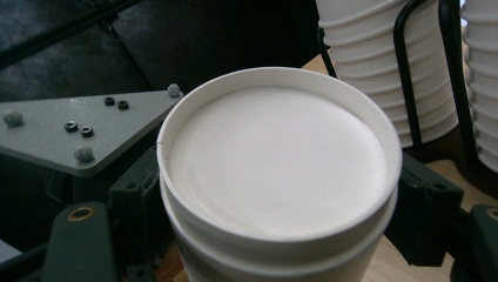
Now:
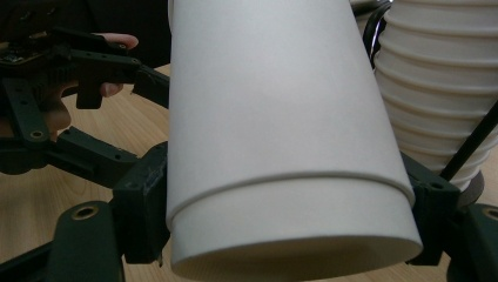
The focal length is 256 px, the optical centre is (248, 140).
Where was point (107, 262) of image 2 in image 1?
on the gripper
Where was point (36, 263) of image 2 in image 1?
on the gripper
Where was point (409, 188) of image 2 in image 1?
on the gripper
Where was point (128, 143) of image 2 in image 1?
hidden
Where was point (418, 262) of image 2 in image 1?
on the gripper
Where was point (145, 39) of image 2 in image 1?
hidden
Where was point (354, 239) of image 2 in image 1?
on the gripper
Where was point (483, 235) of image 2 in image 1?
on the gripper
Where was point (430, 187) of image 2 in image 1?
on the gripper
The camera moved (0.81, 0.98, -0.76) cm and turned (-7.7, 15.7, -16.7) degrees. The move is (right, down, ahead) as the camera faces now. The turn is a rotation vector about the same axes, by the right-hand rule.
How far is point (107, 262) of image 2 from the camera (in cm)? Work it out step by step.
Match in image 1: it moves with the camera, so can't triangulate
Depth by eye: about 4.8 cm
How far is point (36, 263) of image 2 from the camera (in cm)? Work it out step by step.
Match in image 1: it moves with the camera, so can't triangulate
Depth by eye: about 5.8 cm
